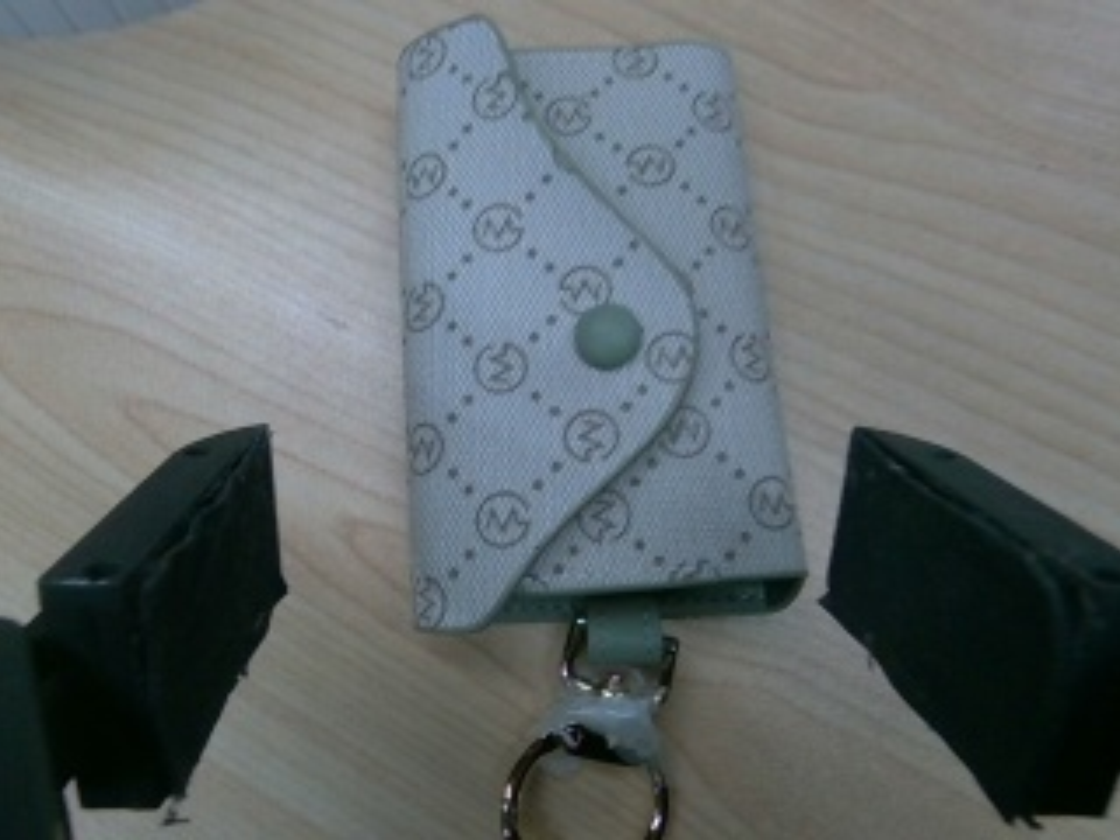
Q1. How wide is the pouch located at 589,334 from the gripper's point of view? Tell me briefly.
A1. I'd say 2.4 in.

